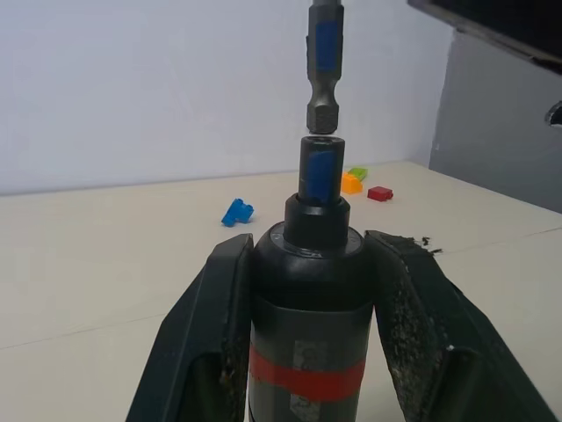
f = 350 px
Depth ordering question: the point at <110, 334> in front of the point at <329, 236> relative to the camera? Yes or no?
No
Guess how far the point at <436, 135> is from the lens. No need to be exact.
924 millimetres
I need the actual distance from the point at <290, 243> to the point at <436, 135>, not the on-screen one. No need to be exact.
950 millimetres
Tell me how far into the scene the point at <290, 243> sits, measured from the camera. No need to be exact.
90 millimetres
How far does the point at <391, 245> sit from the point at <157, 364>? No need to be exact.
55 millimetres
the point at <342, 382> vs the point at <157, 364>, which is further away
The point at <342, 382>
